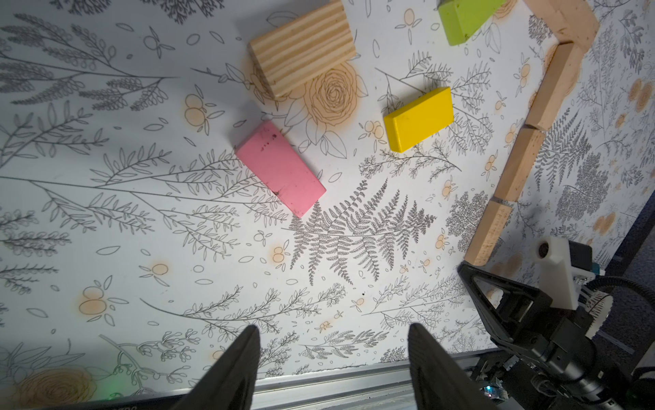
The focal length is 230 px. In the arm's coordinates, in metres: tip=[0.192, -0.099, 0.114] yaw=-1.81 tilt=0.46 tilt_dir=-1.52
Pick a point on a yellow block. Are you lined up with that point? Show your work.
Yellow block: pixel (426, 115)
Going straight down, the gripper lands at: (276, 231)
Offset right in the image ≈ 0.121 m
Offset up in the image ≈ 0.080 m
Image right, in the arm's axes = (cos(yaw), sin(yaw)) = (cos(-1.81), sin(-1.81)) = (-0.237, -0.972)
Image up, in the arm's axes = (-sin(yaw), cos(yaw)) = (0.972, -0.237)
Move = offset right × image right + offset up × image up = 0.121 × (-0.237, -0.972) + 0.080 × (0.972, -0.237) = (0.049, -0.137) m
Target = tip + move = (0.192, -0.099) + (0.049, -0.137) = (0.241, -0.236) m
Length of the move = √(0.049² + (-0.137)²) = 0.145 m
Lined up (within 0.02 m)? 0.145 ≥ 0.02, so no
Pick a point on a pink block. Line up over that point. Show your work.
Pink block: pixel (267, 154)
Going straight down, the gripper lands at: (276, 231)
Offset right in the image ≈ -0.005 m
Offset up in the image ≈ 0.058 m
Image right, in the arm's axes = (cos(yaw), sin(yaw)) = (cos(-1.81), sin(-1.81)) = (-0.237, -0.972)
Image up, in the arm's axes = (-sin(yaw), cos(yaw)) = (0.972, -0.237)
Move = offset right × image right + offset up × image up = -0.005 × (-0.237, -0.972) + 0.058 × (0.972, -0.237) = (0.058, -0.009) m
Target = tip + move = (0.192, -0.099) + (0.058, -0.009) = (0.250, -0.108) m
Length of the move = √(0.058² + (-0.009)²) = 0.059 m
Lined up before moving (within 0.02 m)? 0.059 ≥ 0.02, so no
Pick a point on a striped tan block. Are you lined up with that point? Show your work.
Striped tan block: pixel (294, 53)
Going straight down, the gripper lands at: (276, 231)
Offset right in the image ≈ 0.015 m
Offset up in the image ≈ 0.112 m
Image right, in the arm's axes = (cos(yaw), sin(yaw)) = (cos(-1.81), sin(-1.81)) = (-0.237, -0.972)
Image up, in the arm's axes = (-sin(yaw), cos(yaw)) = (0.972, -0.237)
Move = offset right × image right + offset up × image up = 0.015 × (-0.237, -0.972) + 0.112 × (0.972, -0.237) = (0.105, -0.041) m
Target = tip + move = (0.192, -0.099) + (0.105, -0.041) = (0.297, -0.140) m
Length of the move = √(0.105² + (-0.041)²) = 0.113 m
Lined up (within 0.02 m)? 0.113 ≥ 0.02, so no
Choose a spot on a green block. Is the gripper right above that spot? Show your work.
Green block: pixel (465, 14)
Going straight down, the gripper lands at: (276, 231)
Offset right in the image ≈ 0.145 m
Offset up in the image ≈ 0.145 m
Image right, in the arm's axes = (cos(yaw), sin(yaw)) = (cos(-1.81), sin(-1.81)) = (-0.237, -0.972)
Image up, in the arm's axes = (-sin(yaw), cos(yaw)) = (0.972, -0.237)
Move = offset right × image right + offset up × image up = 0.145 × (-0.237, -0.972) + 0.145 × (0.972, -0.237) = (0.107, -0.175) m
Target = tip + move = (0.192, -0.099) + (0.107, -0.175) = (0.299, -0.274) m
Length of the move = √(0.107² + (-0.175)²) = 0.205 m
Lined up (within 0.02 m)? 0.205 ≥ 0.02, so no
